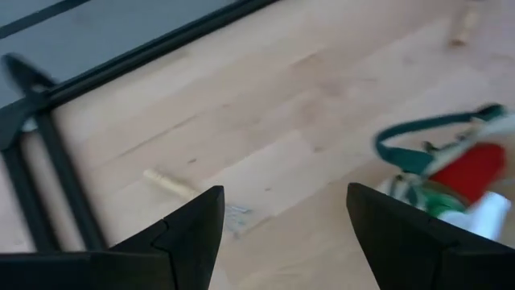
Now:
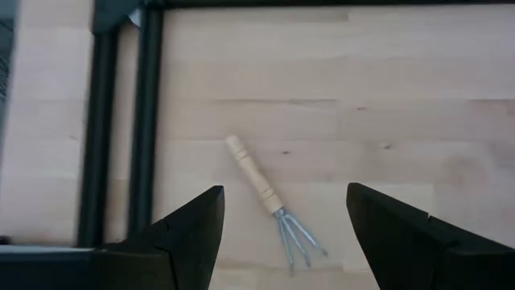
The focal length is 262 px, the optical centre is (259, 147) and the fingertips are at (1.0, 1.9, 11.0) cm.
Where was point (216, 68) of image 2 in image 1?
[112, 132]
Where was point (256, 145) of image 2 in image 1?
[167, 167]
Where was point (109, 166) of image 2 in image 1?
[59, 241]
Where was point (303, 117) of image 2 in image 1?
[191, 131]
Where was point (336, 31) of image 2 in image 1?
[185, 65]
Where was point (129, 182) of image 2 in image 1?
[83, 244]
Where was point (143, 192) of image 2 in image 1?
[98, 245]
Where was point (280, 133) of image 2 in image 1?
[180, 150]
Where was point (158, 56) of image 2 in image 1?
[63, 144]
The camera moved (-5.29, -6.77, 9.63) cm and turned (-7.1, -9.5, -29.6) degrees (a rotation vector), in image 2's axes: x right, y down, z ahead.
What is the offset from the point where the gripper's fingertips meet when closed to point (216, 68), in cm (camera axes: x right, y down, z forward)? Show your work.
Match in image 1: (112, 132)
Lens distortion: small
With the camera's turn undone = (112, 132) rotated by (7.1, 9.5, 29.6) degrees = (192, 45)
Shift in x = 192 − 216 = -24 px
Pixels from centre = 192 − 259 = -67 px
Depth = (focal length × move right − pixels from centre × move ahead) ÷ shift = (262 × (-5.29) − (-67) × 9.63) ÷ (-24) = (-1385.98 − (-645.21)) ÷ (-24) = -740.77 ÷ (-24) = 30.9 cm
Right of the camera = (x − centre x) × depth ÷ focal length = (216 − 259) × 30.9 ÷ 262 = -5.1 cm
Down from the camera = (y − centre y) × depth ÷ focal length = (68 − 147) × 30.9 ÷ 262 = -9.3 cm
Offset = (right, down, depth) − fingertips = (-5.1, -9.3, 30.9) − (1.0, 1.9, 11.0) = (-6.1, -11.2, 19.9) cm
Between the fingers? no
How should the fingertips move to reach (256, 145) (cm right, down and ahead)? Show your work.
Match in image 1: (167, 167)
Lens distortion: small
With the camera's turn undone = (167, 167) rotated by (7.1, 9.5, 29.6) degrees = (221, 100)
Shift in y = 100 − 145 = -45 px
Pixels from centre = 100 − 147 = -47 px
Depth = (focal length × move down − pixels from centre × move ahead) ÷ shift = (262 × (-6.77) − (-47) × 9.63) ÷ (-45) = (-1773.74 − (-452.61)) ÷ (-45) = -1321.13 ÷ (-45) = 29.4 cm
Right of the camera = (x − centre x) × depth ÷ focal length = (256 − 259) × 29.4 ÷ 262 = -0.3 cm
Down from the camera = (y − centre y) × depth ÷ focal length = (145 − 147) × 29.4 ÷ 262 = -0.2 cm
Offset = (right, down, depth) − fingertips = (-0.3, -0.2, 29.4) − (1.0, 1.9, 11.0) = (-1.3, -2.1, 18.4) cm
Between the fingers? no
